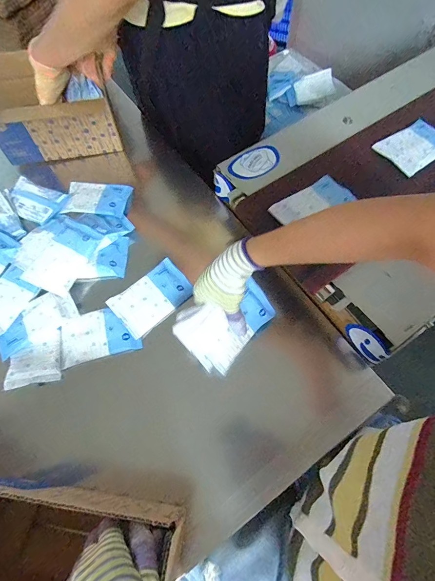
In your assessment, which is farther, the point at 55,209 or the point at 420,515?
the point at 55,209

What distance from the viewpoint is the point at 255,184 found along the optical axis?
564mm

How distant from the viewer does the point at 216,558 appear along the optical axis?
1.441ft

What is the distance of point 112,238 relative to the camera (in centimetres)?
58.8

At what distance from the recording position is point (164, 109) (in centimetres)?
65.0

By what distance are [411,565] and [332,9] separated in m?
1.66

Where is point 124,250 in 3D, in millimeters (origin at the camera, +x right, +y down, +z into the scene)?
(-176, -76, 596)

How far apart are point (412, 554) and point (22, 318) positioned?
572 millimetres

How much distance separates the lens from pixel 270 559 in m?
0.43

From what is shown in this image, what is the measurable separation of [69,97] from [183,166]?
0.26 meters

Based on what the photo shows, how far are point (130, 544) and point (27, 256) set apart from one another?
48.3 cm

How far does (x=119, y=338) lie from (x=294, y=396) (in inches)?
17.11

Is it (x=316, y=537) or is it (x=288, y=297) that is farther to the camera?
(x=288, y=297)

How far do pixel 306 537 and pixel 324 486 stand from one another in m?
0.06

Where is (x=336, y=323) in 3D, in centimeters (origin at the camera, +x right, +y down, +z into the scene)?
(19.7, 5.5, 52.4)

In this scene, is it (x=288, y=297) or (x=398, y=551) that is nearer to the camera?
(x=398, y=551)

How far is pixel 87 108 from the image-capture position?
616 millimetres

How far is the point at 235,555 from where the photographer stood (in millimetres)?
437

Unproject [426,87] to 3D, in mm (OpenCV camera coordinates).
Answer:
(552, -534, 834)

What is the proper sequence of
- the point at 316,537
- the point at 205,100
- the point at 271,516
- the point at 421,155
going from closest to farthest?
the point at 316,537 → the point at 271,516 → the point at 421,155 → the point at 205,100

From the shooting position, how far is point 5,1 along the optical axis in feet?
2.15

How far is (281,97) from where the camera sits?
3.147ft

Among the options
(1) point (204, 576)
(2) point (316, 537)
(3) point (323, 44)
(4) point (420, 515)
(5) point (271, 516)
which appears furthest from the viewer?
(3) point (323, 44)
